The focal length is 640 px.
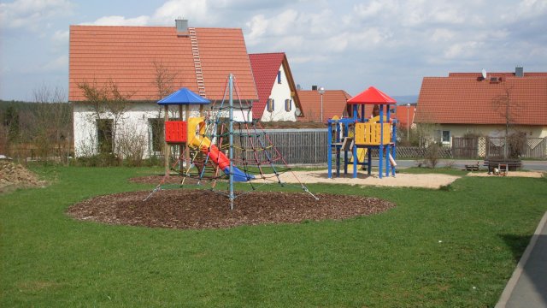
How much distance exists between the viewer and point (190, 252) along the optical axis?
30.9 feet

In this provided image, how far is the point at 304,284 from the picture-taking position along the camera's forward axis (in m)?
7.65

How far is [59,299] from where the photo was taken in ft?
23.1

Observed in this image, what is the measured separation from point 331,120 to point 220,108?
29.3ft

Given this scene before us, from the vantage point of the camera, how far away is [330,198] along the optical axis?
15422 mm

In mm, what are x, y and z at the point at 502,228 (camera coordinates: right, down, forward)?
(4173, 1349, 11602)

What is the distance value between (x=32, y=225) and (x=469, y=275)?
7.85 metres

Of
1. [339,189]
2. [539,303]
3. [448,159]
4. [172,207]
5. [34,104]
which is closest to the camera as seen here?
[539,303]

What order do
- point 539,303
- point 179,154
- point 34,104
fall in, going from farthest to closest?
point 34,104 → point 179,154 → point 539,303

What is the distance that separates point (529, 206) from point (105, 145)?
18.8 m

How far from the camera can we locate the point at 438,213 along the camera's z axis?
1338 centimetres

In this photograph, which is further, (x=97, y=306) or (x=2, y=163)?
(x=2, y=163)

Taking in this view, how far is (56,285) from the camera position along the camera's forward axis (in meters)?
7.63

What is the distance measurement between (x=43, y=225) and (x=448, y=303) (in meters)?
7.81

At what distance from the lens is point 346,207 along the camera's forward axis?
14133mm

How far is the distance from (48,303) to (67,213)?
6673mm

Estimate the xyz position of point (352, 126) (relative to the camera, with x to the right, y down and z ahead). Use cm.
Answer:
(293, -103, 2353)

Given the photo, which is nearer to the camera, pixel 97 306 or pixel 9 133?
pixel 97 306

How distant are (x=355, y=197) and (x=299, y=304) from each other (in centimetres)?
939

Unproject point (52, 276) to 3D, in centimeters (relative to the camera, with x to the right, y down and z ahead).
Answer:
(-278, 155, 801)

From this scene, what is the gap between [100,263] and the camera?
28.7 ft

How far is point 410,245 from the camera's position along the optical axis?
9906 mm

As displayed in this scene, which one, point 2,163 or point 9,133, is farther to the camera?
point 9,133
